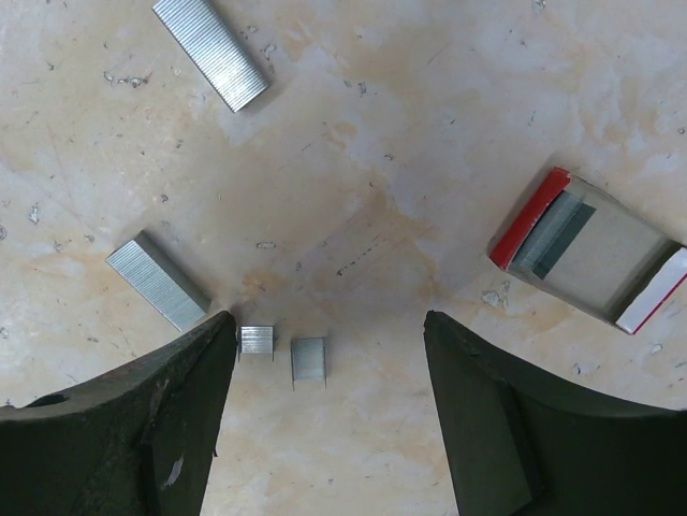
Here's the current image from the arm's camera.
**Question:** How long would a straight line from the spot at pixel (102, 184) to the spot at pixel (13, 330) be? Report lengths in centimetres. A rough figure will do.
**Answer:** About 6 centimetres.

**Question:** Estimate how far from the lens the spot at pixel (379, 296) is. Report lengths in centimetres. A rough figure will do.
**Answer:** Around 15 centimetres.

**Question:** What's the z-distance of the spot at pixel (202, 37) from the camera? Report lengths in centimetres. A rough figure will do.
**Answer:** It's roughly 11 centimetres from the lens.

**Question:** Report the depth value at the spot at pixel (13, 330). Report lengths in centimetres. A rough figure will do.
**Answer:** Looks like 14 centimetres.

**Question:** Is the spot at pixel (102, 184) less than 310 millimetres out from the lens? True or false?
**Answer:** True.

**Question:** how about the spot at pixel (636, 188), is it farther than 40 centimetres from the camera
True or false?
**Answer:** False.

